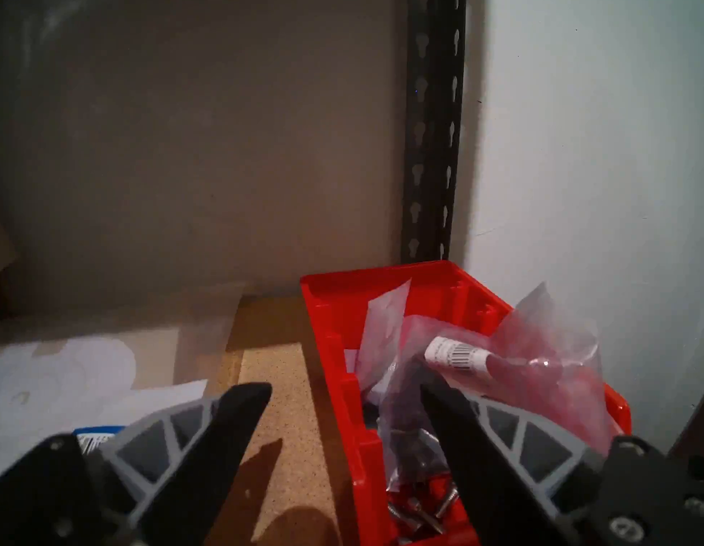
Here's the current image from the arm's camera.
[request] how about the point at <559, 177>, is it farther than 0.3 metres from the camera
[reply] Yes
[request] closer to camera: the point at <649, 206> or the point at <71, 195>?
[reply] The point at <71, 195>
[request] Please tell me whether the point at <340, 273> or the point at <379, 168> is farther from the camera.
[reply] The point at <379, 168>
[request] How far from the camera would you say the point at <395, 122> is?
[reply] 0.334 metres
[request] Compute the depth of the point at <483, 8> in camera coordinates.
[reply] 0.308 metres
[request] The point at <649, 206> from the point at <71, 195>, distance?
[reply] 0.696 metres
[request] Tell me how far it is between the point at <379, 168> and the point at <483, 8>.
[reply] 0.184 metres
[request] Based on this photo, what's the distance between the point at <559, 177> and the point at <340, 273>?
[reply] 0.325 metres
